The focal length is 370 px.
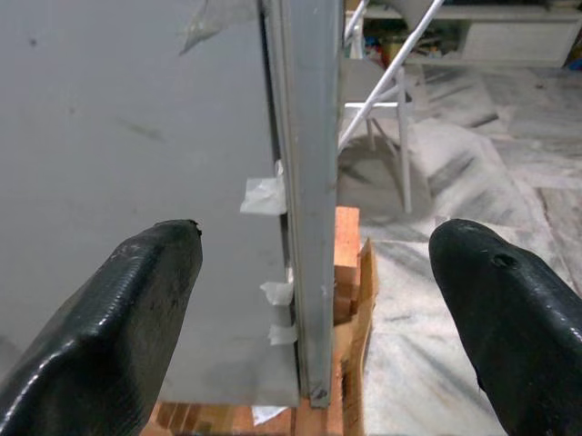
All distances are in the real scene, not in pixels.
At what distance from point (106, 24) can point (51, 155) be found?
11.5cm

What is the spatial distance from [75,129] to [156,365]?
0.742 feet

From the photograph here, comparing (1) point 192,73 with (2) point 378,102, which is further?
(2) point 378,102

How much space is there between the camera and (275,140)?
243 mm

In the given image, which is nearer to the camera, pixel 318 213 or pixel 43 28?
pixel 43 28

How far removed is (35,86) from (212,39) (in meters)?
0.118

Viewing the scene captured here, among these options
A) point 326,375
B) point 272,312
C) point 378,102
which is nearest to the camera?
point 272,312

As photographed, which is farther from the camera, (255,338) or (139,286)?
(255,338)

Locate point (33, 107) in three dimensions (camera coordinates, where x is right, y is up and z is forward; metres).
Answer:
(-0.168, 0.070, 0.235)

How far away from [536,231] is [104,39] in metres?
1.282

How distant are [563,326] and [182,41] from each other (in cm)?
20.8

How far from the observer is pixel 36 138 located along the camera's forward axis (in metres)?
0.252

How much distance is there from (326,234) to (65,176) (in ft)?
0.663

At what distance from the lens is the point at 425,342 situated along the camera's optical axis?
886mm

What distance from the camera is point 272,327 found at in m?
0.396

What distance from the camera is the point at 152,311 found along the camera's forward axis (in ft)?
0.223

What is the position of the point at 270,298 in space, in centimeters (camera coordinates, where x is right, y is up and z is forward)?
(-2.5, -7.9, 36.0)

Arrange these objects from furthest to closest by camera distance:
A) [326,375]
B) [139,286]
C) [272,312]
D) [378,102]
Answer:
[378,102], [326,375], [272,312], [139,286]

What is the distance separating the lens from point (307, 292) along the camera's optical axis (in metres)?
0.351

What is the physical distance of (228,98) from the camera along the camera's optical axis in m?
0.223

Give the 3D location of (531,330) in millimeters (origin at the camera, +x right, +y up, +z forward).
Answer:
(41, -20, 64)

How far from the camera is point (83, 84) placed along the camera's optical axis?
0.723 feet

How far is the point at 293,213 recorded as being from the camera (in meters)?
0.278
